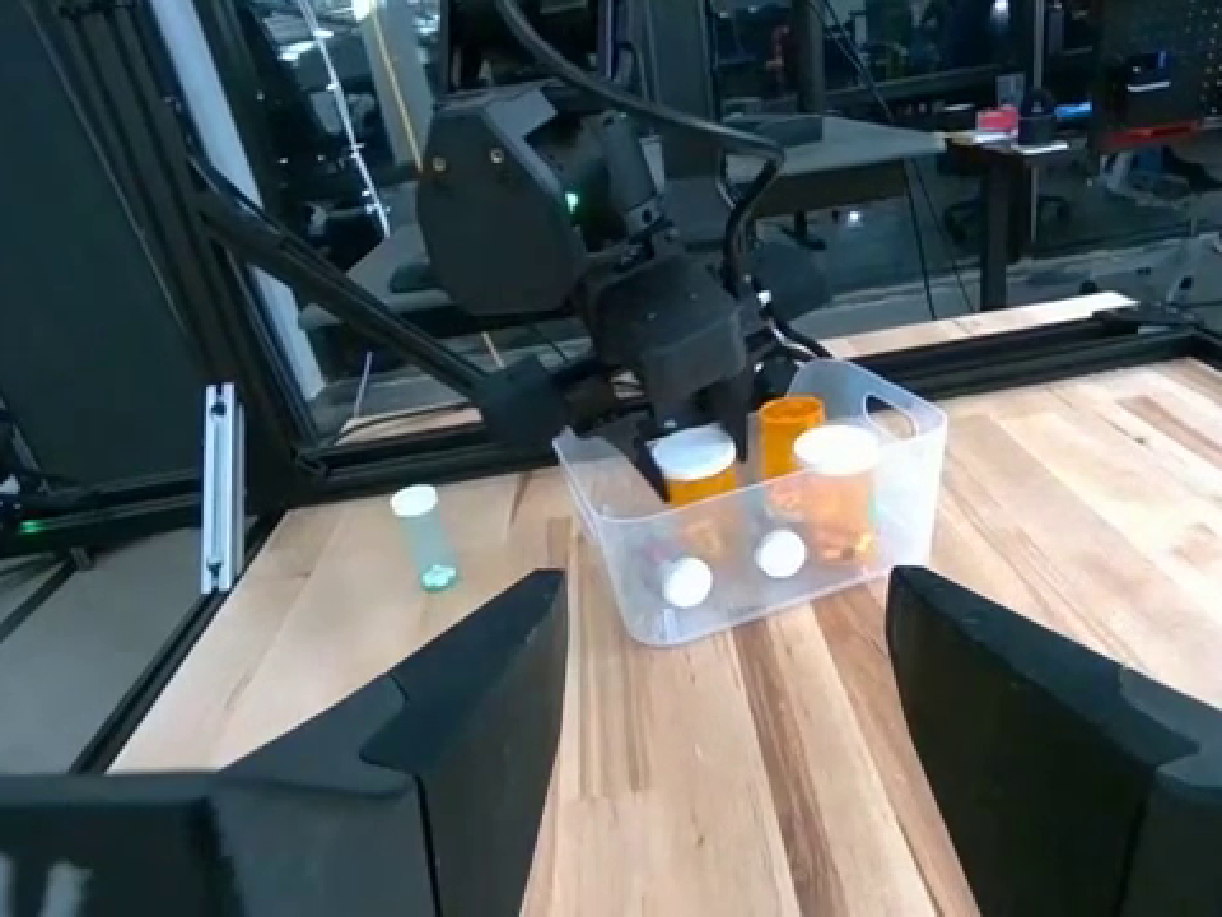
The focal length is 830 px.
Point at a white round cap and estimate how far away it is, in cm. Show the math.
Position in the image: (691, 454)
Edge pixels: (661, 465), (731, 442)
Apparent size = sqrt((731 - 661)**2 + (465 - 442)**2) = 74 px
True size ~ 4.1 cm
Depth = focal length * true size / apparent size = 830 * 4.1 / 74 = 46.0 cm
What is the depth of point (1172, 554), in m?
0.428
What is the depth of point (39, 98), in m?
2.073
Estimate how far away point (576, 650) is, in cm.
43.0
